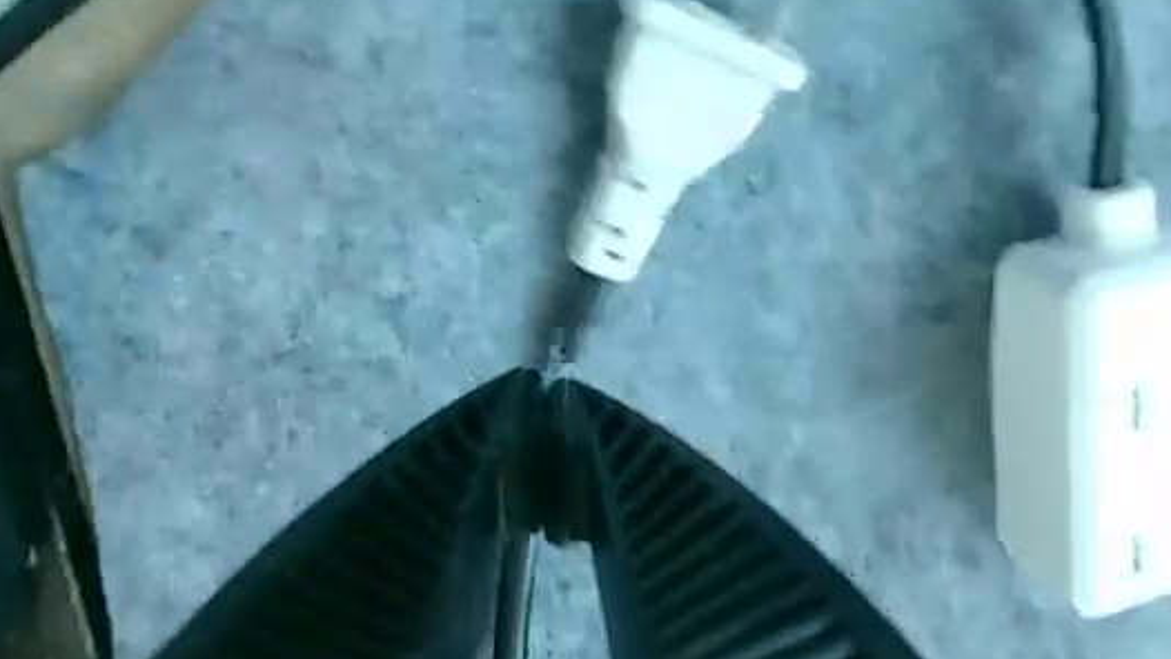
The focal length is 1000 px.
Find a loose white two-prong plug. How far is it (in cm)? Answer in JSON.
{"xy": [680, 112], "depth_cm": 12.7}
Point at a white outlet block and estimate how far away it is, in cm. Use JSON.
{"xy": [1125, 408], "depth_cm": 12.9}
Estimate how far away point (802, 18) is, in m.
0.132
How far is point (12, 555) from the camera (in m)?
0.139
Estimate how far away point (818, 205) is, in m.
0.139
